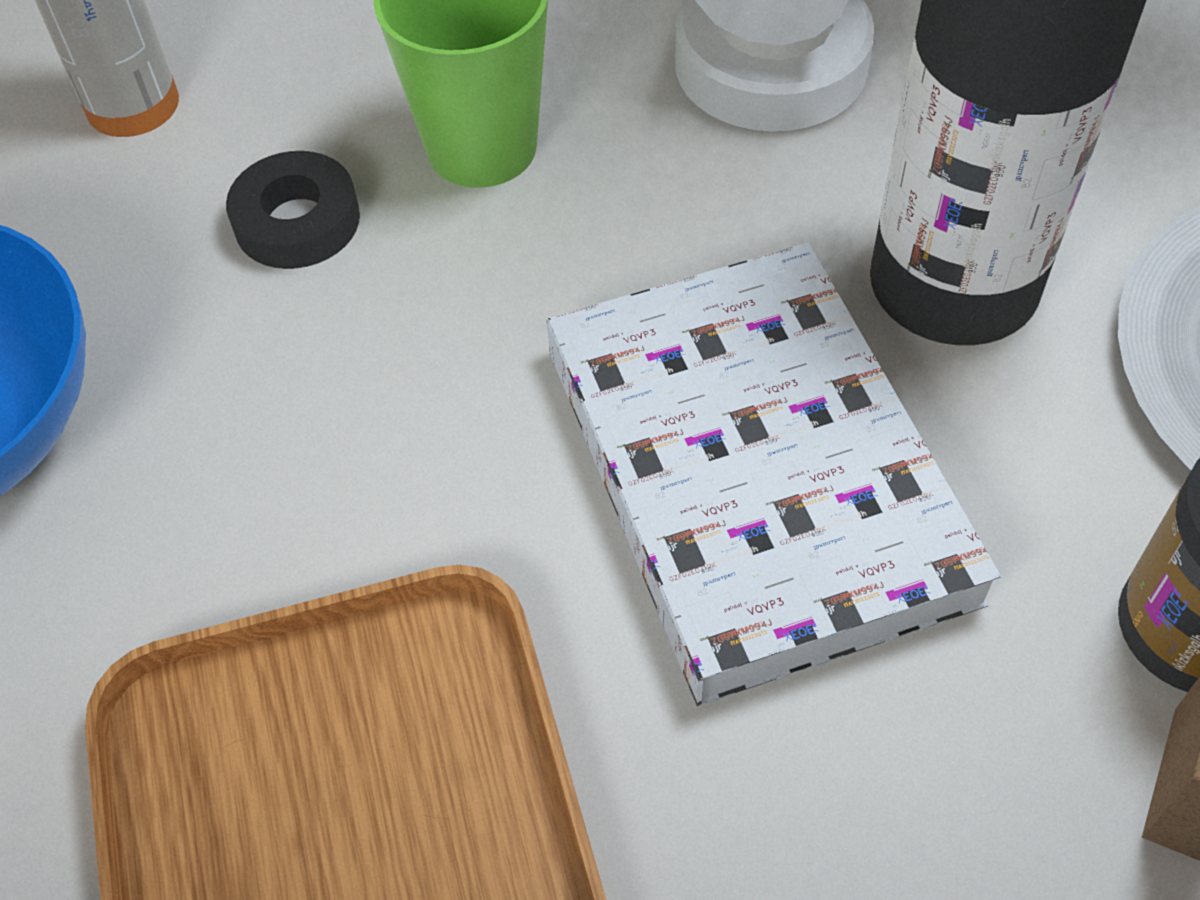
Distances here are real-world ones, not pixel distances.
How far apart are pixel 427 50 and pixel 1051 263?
1.048 feet

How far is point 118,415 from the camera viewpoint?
0.71 m

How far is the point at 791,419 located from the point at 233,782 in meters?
0.29

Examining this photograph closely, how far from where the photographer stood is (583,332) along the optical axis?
2.277ft

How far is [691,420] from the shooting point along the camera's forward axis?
66.4 cm

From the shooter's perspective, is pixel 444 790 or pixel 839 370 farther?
pixel 839 370

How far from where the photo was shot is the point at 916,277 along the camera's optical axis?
2.270ft

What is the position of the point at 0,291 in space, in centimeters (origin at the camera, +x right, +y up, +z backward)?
(-30.1, 8.0, -71.9)

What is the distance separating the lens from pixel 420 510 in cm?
67.4

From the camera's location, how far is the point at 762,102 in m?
0.78

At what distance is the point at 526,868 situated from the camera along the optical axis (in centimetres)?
57.6

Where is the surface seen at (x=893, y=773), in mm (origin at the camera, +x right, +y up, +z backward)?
(122, -135, -596)

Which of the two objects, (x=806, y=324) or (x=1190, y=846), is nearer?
(x=1190, y=846)

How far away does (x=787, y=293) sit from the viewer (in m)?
0.70

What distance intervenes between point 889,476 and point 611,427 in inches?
5.05

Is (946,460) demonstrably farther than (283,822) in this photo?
Yes

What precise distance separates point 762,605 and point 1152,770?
0.571 ft

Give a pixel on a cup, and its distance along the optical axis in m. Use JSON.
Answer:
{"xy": [470, 87], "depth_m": 0.714}
